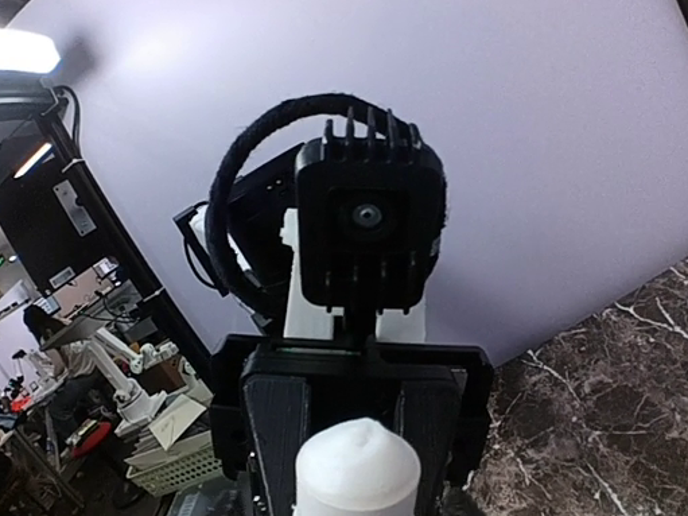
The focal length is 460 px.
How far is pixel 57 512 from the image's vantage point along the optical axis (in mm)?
2552

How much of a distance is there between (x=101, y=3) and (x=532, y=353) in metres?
0.870

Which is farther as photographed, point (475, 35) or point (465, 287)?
point (465, 287)

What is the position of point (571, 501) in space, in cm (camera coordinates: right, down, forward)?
(23.7, 25.0, 39.3)

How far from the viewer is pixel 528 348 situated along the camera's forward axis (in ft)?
2.347

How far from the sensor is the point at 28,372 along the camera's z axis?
298.7cm

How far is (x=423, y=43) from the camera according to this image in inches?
23.48

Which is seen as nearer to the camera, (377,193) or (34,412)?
(377,193)

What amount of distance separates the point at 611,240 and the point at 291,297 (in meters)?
0.669

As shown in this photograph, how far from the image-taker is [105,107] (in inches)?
25.05

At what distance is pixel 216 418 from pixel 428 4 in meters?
0.616

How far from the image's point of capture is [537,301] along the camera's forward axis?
691 millimetres

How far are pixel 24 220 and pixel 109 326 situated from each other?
0.528 m

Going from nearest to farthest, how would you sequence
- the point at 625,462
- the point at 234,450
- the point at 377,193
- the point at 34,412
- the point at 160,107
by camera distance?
1. the point at 377,193
2. the point at 234,450
3. the point at 625,462
4. the point at 160,107
5. the point at 34,412

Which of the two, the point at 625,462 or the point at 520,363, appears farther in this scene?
the point at 520,363

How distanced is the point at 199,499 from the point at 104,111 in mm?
696

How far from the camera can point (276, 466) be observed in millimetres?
115

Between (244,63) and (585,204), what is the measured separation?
0.551m

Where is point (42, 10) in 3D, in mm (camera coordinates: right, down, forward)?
(-504, -422, 586)

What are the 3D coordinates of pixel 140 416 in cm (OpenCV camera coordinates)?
(-57.4, 44.4, 116.3)

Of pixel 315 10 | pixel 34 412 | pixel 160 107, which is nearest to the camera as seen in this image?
pixel 315 10

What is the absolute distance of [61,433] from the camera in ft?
9.496

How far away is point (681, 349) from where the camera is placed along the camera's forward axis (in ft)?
1.547
